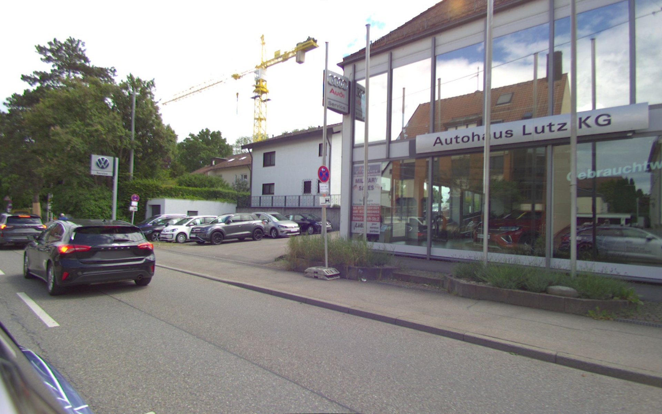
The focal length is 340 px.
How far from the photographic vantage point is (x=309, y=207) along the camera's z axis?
27991mm

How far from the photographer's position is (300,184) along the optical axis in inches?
1135

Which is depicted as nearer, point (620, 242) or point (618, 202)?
point (620, 242)

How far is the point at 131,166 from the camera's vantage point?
28888mm

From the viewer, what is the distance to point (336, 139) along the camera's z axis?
89.2 feet

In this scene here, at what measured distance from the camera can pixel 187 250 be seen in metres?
14.9

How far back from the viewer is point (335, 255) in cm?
860

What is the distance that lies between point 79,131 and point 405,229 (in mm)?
25105

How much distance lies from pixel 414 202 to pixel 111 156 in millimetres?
23592

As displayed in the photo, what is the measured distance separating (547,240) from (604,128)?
8.46ft

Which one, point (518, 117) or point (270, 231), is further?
point (270, 231)

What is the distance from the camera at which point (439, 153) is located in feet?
32.0

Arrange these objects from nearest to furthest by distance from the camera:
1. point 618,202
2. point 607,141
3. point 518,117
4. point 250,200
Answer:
point 518,117, point 607,141, point 618,202, point 250,200

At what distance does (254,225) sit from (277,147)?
43.4 ft

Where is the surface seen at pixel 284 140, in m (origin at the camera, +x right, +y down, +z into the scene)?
(-3.50, -5.37, 29.18)

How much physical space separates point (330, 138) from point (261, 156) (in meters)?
8.64

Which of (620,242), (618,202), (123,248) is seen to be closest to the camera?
(123,248)

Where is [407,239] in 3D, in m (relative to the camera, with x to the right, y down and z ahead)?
(3.74, 1.48, 15.73)

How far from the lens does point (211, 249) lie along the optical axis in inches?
594

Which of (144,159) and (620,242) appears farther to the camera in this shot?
(144,159)

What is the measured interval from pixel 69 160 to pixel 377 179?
25.0 meters

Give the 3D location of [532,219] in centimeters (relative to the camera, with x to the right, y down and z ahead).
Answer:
(496, 32, 825)

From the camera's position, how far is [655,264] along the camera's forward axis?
22.0 feet
